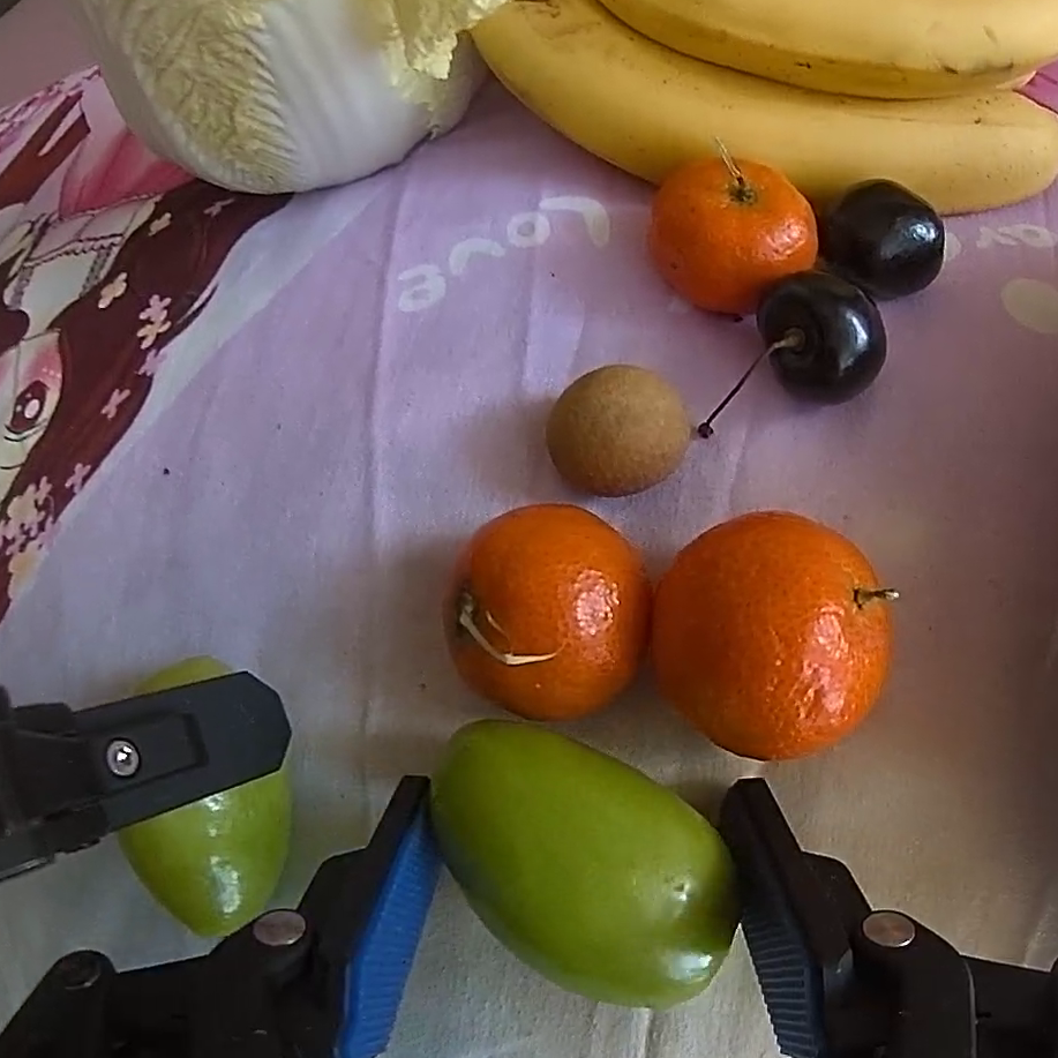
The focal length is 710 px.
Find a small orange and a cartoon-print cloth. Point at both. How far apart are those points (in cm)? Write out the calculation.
Small orange: at (770, 618), depth: about 9.9 cm
Cartoon-print cloth: at (122, 415), depth: about 16.8 cm
Difference across the image: about 16.8 cm
Depth difference = 16.8 - 9.9 = 6.9 cm
Total distance = sqrt(difference across the image^2 + depth difference^2) = sqrt(16.8^2 + 6.9^2) = 18.2 cm
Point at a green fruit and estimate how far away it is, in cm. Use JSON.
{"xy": [577, 858], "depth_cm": 9.5}
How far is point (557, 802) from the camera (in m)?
0.100
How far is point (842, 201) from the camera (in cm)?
13.1
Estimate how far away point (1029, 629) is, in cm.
11.8
